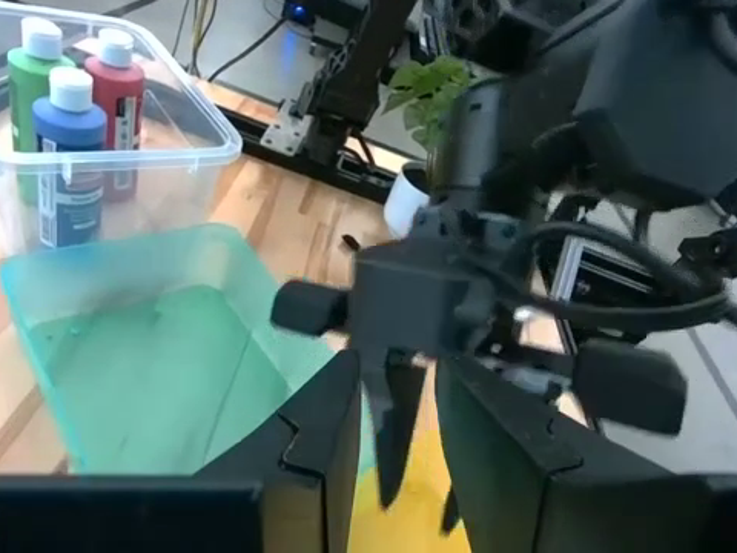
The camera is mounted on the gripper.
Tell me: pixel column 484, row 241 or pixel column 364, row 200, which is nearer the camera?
pixel column 484, row 241

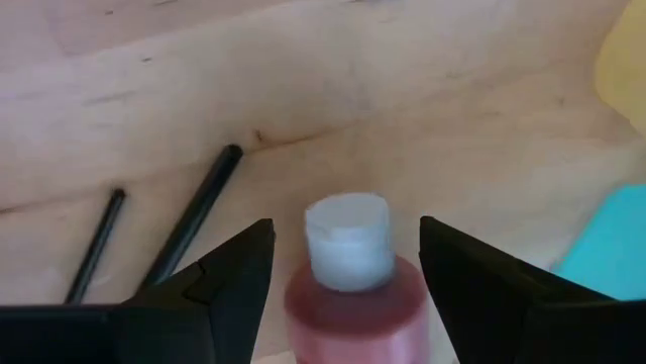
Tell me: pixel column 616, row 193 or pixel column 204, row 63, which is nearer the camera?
pixel column 204, row 63

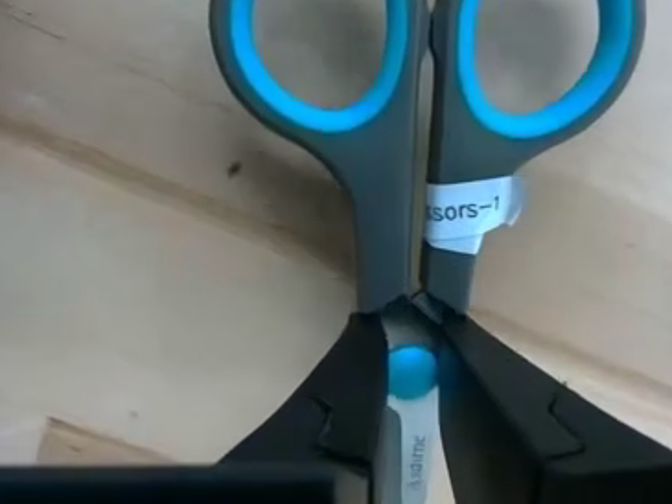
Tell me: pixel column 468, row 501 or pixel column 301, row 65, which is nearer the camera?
pixel column 468, row 501

